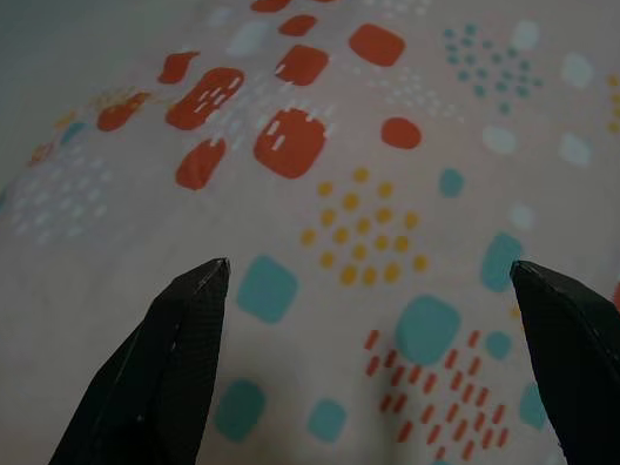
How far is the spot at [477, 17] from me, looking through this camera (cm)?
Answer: 28.2 centimetres
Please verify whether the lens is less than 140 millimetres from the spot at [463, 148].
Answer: no
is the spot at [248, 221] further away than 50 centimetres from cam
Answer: no
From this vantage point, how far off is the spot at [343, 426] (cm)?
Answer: 20.2 centimetres
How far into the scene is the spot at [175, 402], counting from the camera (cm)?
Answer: 7.6 centimetres
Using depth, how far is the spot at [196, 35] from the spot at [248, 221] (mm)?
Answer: 152 millimetres
